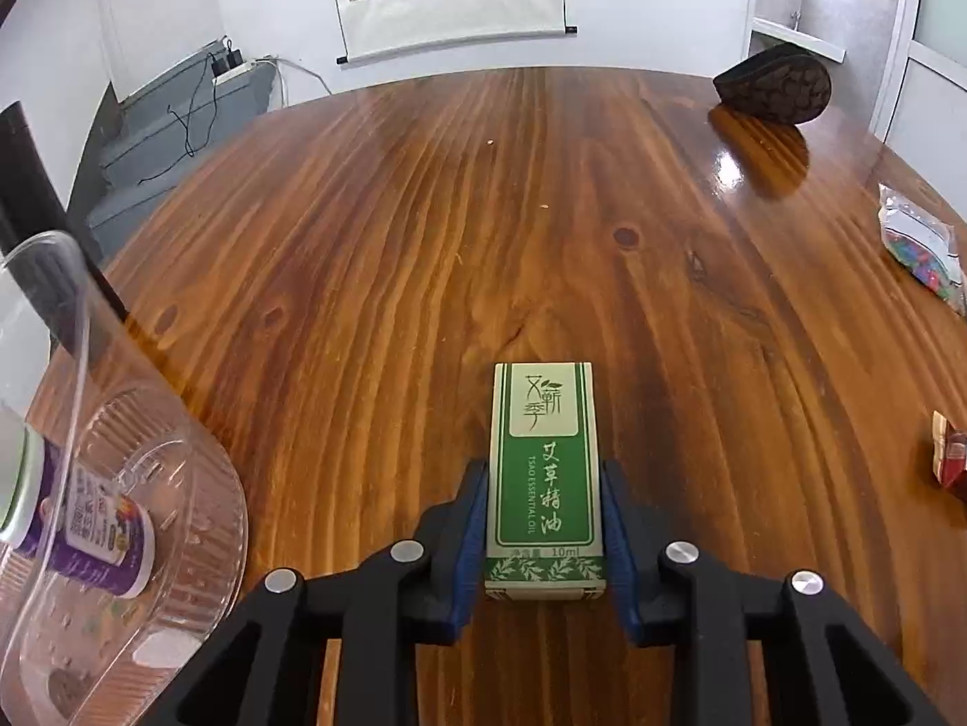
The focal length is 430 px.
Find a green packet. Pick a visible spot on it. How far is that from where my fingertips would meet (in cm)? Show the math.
Where the fingertips would meet: pixel (542, 468), depth ≈ 13.1 cm
Green packet: pixel (542, 497), depth ≈ 10.8 cm
Ahead = object depth - fingertip depth = 10.8 - 13.1 = -2.3 cm
Right of the fingertips ≈ 0.0 cm
Down from the fingertips ≈ 0.2 cm
Total distance = √(ahead² + right² + down²) = √((-2.3)² + 0.0² + 0.2²) = 2.3 cm
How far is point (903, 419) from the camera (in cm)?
15.2
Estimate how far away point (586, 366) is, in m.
0.133
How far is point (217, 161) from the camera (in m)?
0.388
